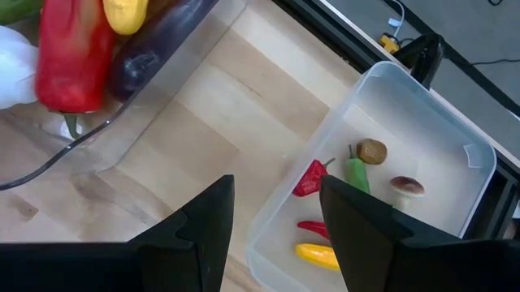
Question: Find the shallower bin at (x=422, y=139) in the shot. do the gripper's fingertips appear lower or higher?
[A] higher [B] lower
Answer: B

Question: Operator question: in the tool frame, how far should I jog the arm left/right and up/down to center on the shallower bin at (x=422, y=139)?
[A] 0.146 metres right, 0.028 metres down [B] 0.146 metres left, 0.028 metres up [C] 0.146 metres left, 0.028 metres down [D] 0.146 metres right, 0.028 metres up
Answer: A

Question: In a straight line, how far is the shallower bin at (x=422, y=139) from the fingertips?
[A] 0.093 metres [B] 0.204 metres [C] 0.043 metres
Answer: B

